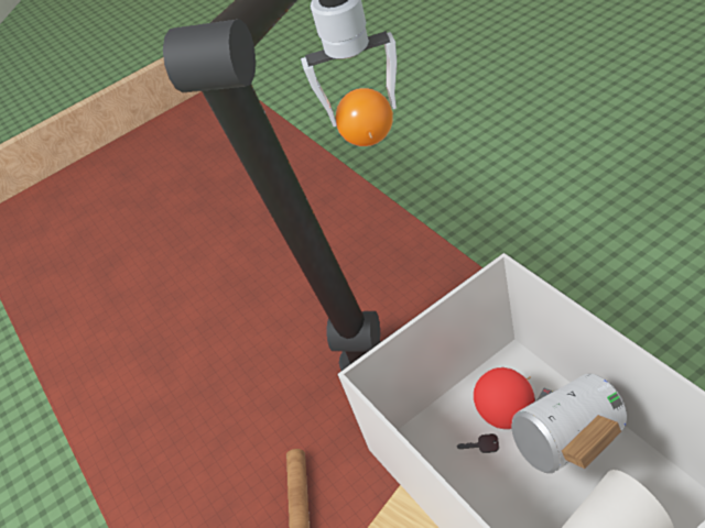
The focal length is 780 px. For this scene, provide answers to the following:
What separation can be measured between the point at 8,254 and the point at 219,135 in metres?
0.476

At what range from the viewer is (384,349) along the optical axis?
922 mm

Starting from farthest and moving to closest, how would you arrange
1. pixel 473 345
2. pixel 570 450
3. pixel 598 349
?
1. pixel 473 345
2. pixel 598 349
3. pixel 570 450

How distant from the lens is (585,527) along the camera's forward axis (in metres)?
0.800

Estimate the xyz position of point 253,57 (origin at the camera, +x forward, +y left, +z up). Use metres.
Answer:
(0.675, 0.086, 0.179)

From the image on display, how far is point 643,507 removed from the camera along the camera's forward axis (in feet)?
2.609

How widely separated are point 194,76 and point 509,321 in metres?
0.582

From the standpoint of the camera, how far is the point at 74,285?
1395 millimetres

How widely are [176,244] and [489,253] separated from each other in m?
1.063

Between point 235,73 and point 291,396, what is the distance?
0.587 meters

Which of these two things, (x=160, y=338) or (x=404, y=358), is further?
(x=160, y=338)

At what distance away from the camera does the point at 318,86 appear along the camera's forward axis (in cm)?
107.2

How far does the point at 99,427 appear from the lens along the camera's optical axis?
1.153m

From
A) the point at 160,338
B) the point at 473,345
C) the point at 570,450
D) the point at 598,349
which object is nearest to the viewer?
the point at 570,450

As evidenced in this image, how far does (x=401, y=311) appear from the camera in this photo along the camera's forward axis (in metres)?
1.173

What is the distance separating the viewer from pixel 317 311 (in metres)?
1.213

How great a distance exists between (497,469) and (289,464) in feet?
0.870

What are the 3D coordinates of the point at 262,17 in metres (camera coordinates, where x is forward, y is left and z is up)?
(0.717, 0.083, 0.228)

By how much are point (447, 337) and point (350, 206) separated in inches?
17.66

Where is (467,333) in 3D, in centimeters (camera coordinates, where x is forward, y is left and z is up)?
(100.8, -15.0, -9.1)

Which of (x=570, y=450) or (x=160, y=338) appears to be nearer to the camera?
(x=570, y=450)

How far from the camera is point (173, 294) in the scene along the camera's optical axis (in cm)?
131.8
